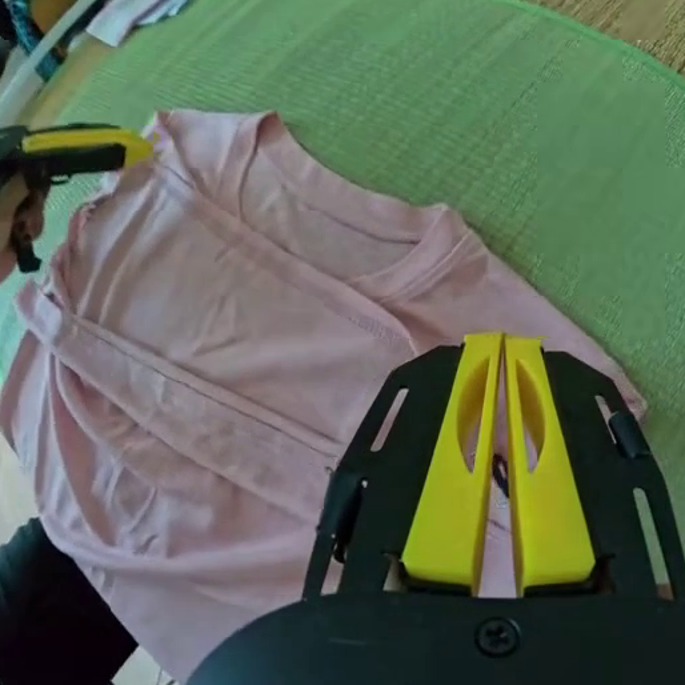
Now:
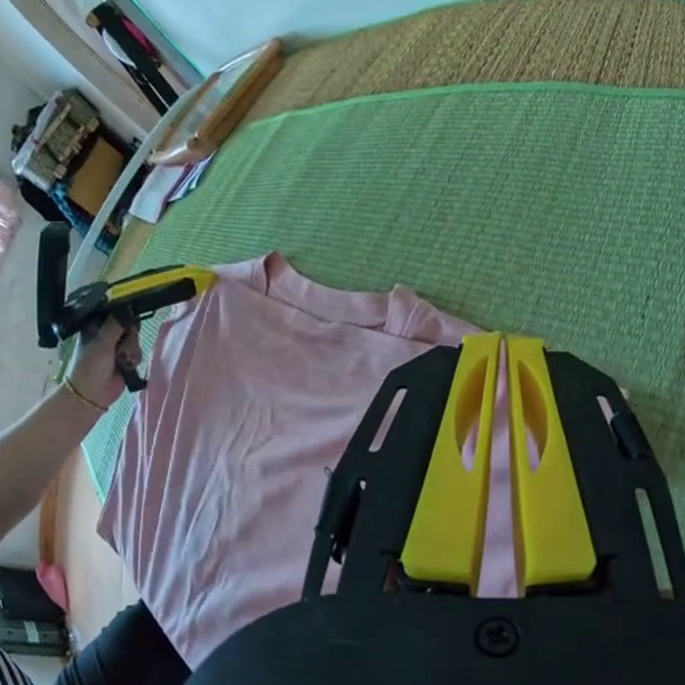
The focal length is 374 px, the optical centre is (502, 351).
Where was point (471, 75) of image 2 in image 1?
[552, 2]
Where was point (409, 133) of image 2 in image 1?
[472, 34]
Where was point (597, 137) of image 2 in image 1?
[671, 129]
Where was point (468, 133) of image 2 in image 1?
[541, 63]
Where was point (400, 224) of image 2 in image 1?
[446, 132]
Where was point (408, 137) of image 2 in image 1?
[470, 38]
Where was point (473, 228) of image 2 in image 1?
[533, 169]
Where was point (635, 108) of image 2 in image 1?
out of view
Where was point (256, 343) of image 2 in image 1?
[228, 219]
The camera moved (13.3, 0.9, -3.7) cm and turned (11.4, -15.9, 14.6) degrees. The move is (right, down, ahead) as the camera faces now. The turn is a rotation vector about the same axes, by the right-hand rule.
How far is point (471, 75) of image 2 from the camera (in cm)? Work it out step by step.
Match in image 1: (552, 2)
Lens distortion: too large to triangulate
Estimated depth ≈ 54.1 cm
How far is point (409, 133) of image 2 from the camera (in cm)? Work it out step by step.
Match in image 1: (472, 34)
Lens distortion: too large to triangulate
Estimated depth ≈ 53.1 cm
